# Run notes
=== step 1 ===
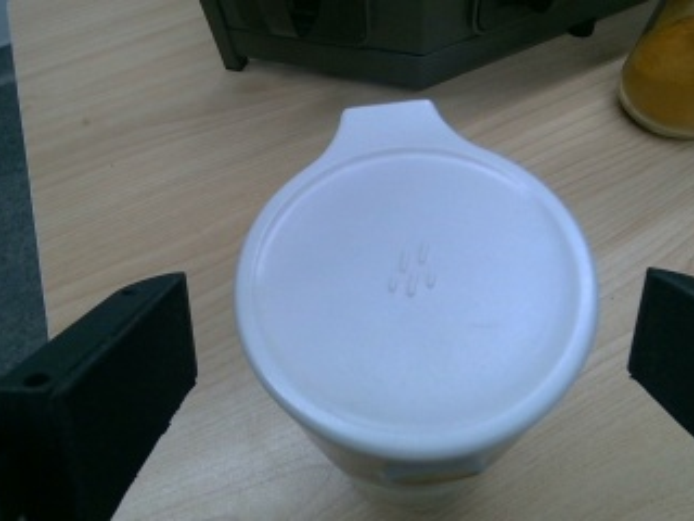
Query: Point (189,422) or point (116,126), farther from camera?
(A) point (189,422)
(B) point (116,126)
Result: B
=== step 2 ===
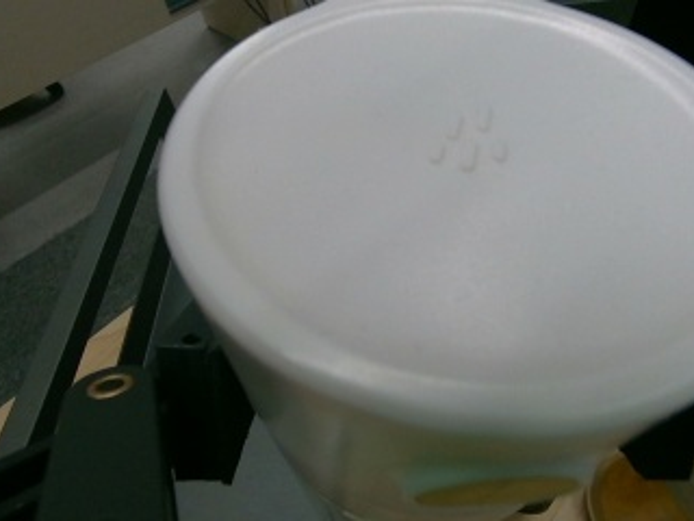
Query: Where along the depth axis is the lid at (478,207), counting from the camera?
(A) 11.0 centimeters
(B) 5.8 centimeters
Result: B
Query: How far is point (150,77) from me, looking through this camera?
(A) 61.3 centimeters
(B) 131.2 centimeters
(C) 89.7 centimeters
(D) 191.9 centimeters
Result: D
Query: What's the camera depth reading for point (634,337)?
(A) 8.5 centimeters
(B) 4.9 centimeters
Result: B
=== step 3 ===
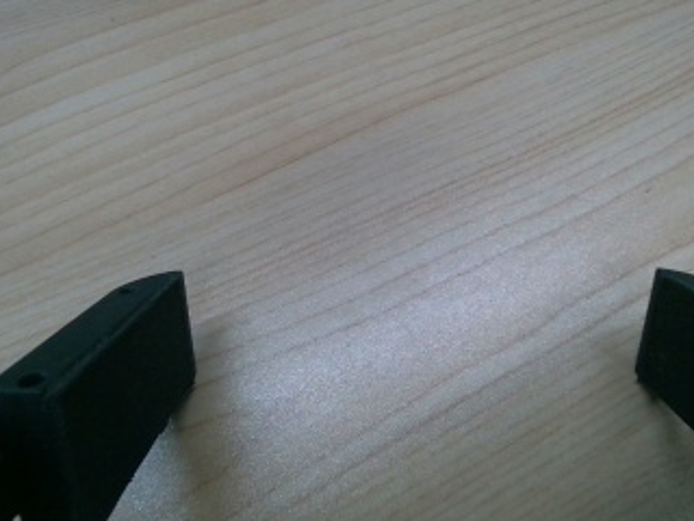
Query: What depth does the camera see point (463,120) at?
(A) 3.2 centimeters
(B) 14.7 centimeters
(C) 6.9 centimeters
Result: B
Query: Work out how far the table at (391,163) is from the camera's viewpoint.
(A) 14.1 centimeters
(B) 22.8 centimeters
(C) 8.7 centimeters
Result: A
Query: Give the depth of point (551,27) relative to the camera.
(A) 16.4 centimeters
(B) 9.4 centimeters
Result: A
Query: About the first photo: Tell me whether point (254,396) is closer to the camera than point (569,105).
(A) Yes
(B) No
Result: A
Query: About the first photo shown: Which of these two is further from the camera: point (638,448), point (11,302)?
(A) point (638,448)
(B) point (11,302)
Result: B
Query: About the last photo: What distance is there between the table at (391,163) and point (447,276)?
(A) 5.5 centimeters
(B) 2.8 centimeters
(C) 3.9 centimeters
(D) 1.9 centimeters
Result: C
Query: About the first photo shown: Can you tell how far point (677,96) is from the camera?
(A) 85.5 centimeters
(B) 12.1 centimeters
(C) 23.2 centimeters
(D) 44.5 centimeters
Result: C
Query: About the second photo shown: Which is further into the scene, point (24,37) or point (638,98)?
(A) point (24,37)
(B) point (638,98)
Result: A
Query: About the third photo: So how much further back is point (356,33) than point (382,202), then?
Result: 3.0 centimeters
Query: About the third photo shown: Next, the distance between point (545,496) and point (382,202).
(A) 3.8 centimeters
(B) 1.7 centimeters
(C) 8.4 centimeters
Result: C
